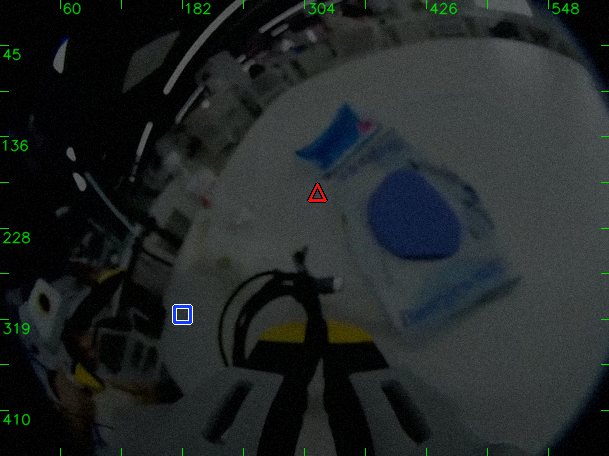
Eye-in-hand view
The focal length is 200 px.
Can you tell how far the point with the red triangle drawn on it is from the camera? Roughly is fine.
27 centimetres.
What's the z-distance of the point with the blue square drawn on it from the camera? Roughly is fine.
33 centimetres.
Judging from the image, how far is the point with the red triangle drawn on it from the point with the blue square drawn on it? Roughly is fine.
36 centimetres.
